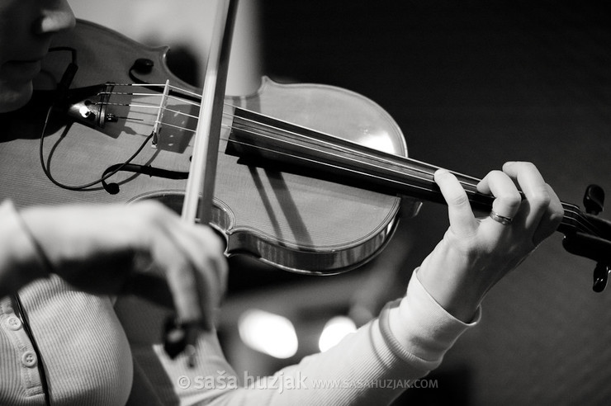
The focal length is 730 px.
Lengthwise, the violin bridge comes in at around 4.1 centimetres.
